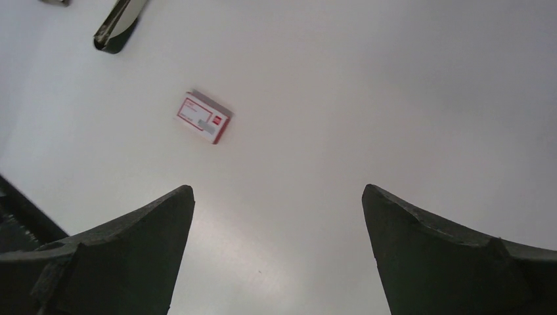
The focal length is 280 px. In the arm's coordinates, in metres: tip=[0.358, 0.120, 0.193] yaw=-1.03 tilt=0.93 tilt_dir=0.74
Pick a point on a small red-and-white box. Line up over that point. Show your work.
Small red-and-white box: at (203, 115)
Spot straight below the gripper: (319, 175)
Offset right in the picture ≈ -0.144 m
Offset up in the picture ≈ 0.075 m
Picture right, in the arm's axes = (cos(yaw), sin(yaw)) = (cos(-1.03), sin(-1.03)) = (0.515, -0.857)
Picture up, in the arm's axes = (-sin(yaw), cos(yaw)) = (0.857, 0.515)
Move = offset right × picture right + offset up × picture up = -0.144 × (0.515, -0.857) + 0.075 × (0.857, 0.515) = (-0.010, 0.162) m
New position = tip + move = (0.358, 0.120) + (-0.010, 0.162) = (0.348, 0.282) m
Length of the move = √((-0.010)² + 0.162²) = 0.162 m
Lined up before moving (within 0.02 m)? 0.162 ≥ 0.02, so no
